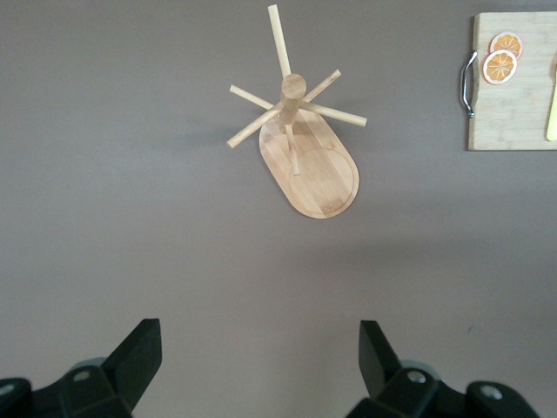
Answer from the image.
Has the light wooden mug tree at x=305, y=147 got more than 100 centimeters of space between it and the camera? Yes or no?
No.
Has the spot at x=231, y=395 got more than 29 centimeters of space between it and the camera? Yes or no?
Yes.
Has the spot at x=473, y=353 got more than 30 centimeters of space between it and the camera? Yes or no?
Yes.
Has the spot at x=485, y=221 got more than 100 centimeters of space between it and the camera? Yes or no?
No.
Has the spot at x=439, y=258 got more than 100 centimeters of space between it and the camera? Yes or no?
No.
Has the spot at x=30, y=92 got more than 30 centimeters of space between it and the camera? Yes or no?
Yes.
